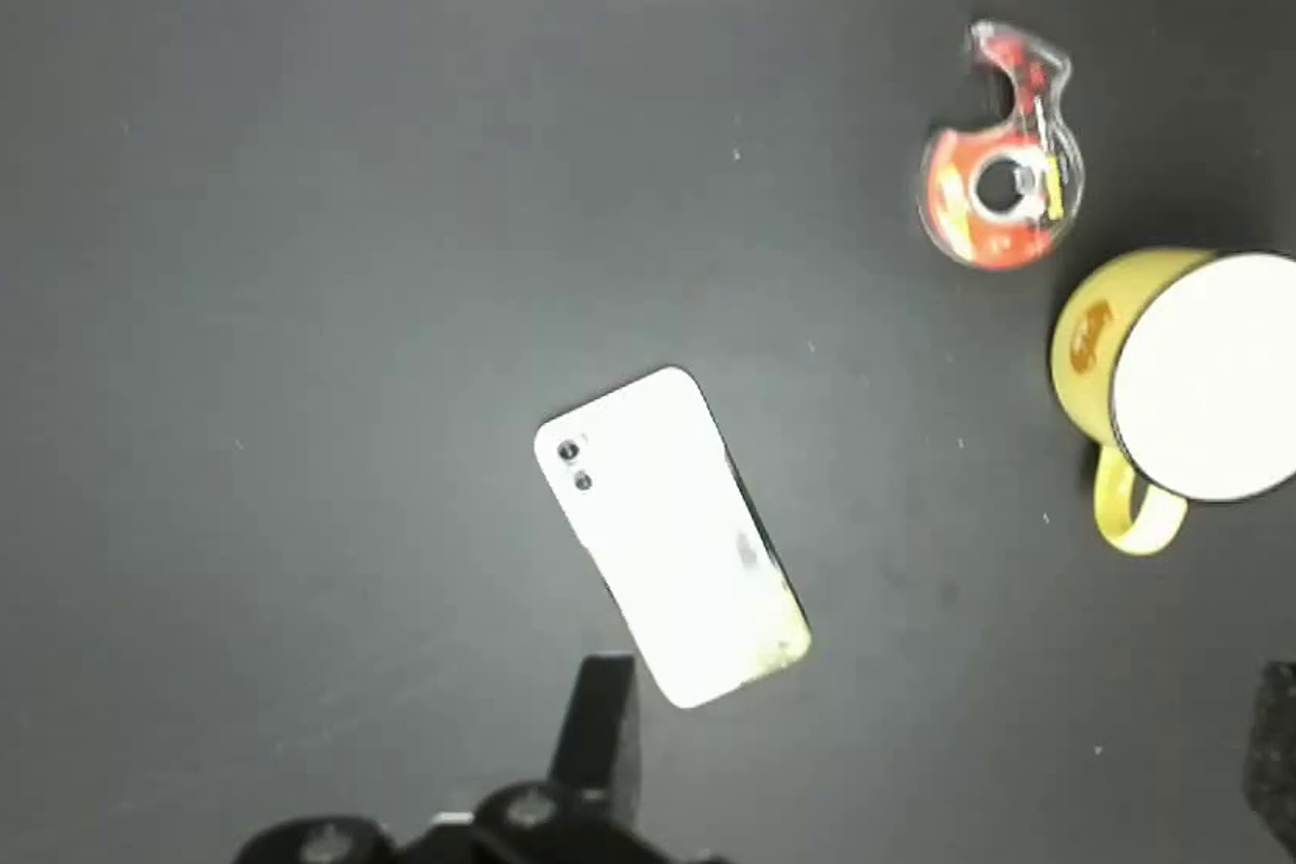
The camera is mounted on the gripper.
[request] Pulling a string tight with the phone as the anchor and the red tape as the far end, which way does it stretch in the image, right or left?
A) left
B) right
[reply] B
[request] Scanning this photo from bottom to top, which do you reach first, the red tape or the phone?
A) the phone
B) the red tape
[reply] A
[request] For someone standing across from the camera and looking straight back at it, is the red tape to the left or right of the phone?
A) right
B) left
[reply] B
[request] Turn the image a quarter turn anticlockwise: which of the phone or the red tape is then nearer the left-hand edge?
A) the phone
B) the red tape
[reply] B
